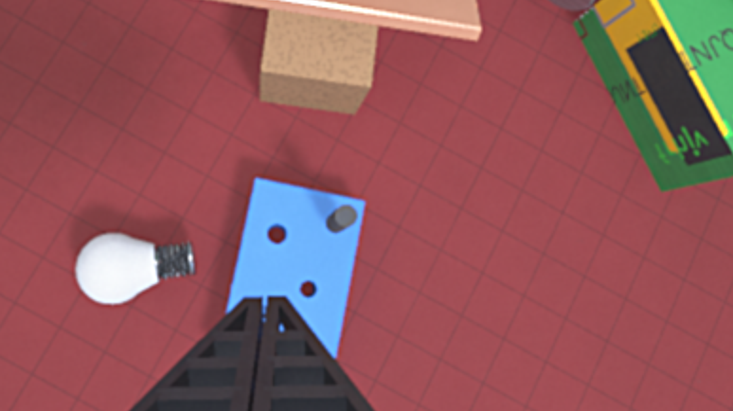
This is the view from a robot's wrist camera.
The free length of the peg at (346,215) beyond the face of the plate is 2.9 cm.
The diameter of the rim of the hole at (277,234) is 0.8 cm.
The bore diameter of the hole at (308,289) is 0.7 cm.
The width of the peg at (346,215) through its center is 0.8 cm.
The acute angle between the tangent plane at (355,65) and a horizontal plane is 0 deg.
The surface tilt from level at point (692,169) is 90 deg.
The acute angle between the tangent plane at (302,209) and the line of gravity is 90 deg.
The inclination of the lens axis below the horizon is 78 deg.
